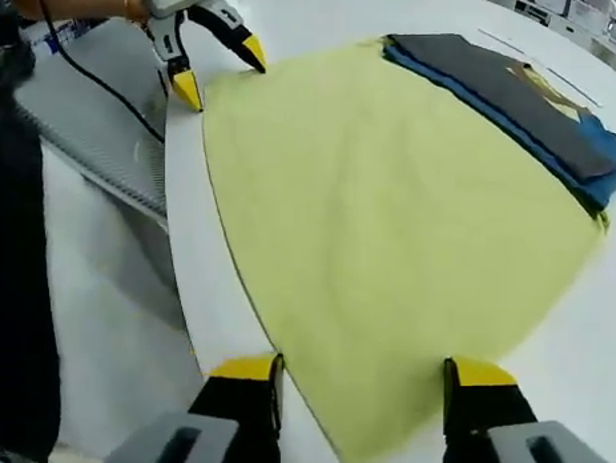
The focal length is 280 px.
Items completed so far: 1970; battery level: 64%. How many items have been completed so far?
1970 items.
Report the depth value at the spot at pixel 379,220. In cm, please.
15.3
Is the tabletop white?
Yes, it is white.
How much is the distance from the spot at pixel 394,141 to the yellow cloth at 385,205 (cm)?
6.1
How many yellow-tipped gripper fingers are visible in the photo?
There are four yellow-tipped gripper fingers visible.
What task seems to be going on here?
Folding cloths.
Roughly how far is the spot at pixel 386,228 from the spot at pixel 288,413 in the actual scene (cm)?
10.8
